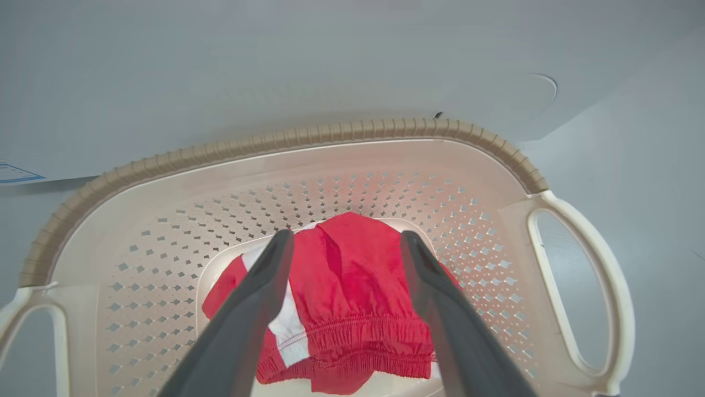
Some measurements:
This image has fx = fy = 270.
camera-to-pixel <115, 220> distance (cm): 16.2
clothes pixel: <352, 309>
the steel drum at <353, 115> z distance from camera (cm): Steel drum not visible.
